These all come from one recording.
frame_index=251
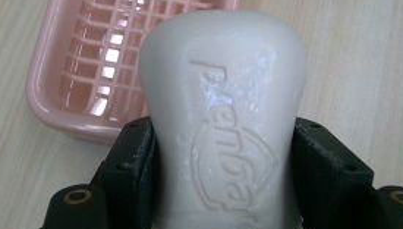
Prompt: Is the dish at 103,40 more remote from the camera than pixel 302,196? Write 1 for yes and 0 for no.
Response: 1

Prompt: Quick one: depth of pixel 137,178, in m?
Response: roughly 0.069 meters

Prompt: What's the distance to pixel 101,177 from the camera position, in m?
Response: roughly 0.068 meters

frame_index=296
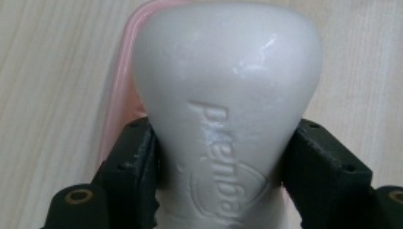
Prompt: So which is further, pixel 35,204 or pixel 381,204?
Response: pixel 35,204

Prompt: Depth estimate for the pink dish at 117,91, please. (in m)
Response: roughly 0.148 meters

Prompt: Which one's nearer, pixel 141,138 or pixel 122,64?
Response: pixel 141,138

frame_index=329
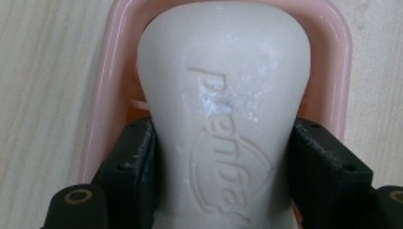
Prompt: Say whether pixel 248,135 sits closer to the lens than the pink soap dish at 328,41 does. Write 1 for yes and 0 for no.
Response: 1

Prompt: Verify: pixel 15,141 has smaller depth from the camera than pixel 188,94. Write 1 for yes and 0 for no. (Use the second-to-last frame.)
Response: 0

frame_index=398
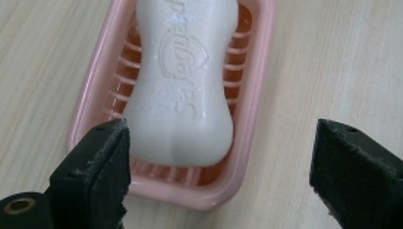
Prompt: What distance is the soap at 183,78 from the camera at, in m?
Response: roughly 0.138 meters

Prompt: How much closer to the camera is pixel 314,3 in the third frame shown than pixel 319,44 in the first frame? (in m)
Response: 0.063 meters

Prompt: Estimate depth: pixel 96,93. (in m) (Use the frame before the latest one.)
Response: roughly 0.110 meters

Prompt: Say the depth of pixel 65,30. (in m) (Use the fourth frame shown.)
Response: roughly 0.197 meters

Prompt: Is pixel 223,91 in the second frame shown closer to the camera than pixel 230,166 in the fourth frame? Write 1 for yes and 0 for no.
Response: 1

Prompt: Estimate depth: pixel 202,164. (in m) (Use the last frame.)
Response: roughly 0.141 meters

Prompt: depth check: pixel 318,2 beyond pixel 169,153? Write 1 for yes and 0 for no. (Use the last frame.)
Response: 1

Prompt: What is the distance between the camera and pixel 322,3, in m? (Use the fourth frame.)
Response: roughly 0.199 meters

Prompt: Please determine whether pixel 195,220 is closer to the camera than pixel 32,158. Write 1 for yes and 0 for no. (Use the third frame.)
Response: 1

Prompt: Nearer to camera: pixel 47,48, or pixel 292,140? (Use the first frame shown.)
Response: pixel 292,140

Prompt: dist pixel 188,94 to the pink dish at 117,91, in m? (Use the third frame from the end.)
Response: roughly 0.079 meters

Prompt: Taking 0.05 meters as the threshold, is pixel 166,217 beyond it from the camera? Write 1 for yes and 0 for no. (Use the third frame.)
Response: 1

